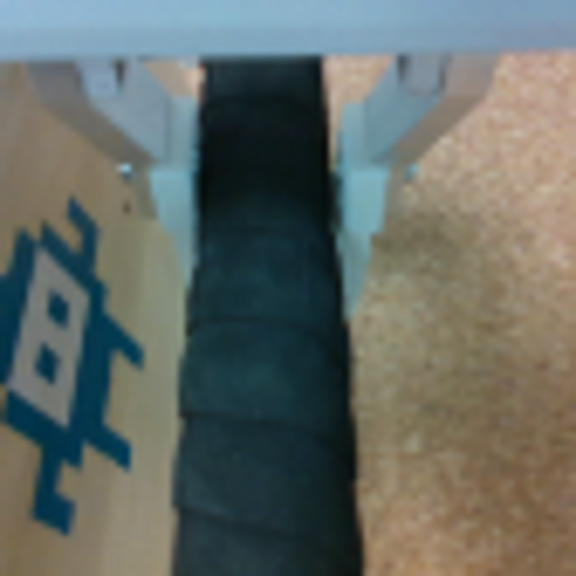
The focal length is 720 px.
- Give the 3D distance separating the surface at (558,78) and the surface at (531,421). [millimeters]
- ~171 mm
- Roughly how far is the surface at (421,449) from the surface at (510,531) in the actual scene? [millimeters]
- ~41 mm
- The surface at (421,449) is how far from the camera? [millimeters]
- ~269 mm
- Depth difference? the surface at (558,78) vs. the surface at (456,387). [millimeters]
- ~64 mm
- what is distance between the surface at (456,387) and the surface at (490,154)
[millimeters]
- ~117 mm
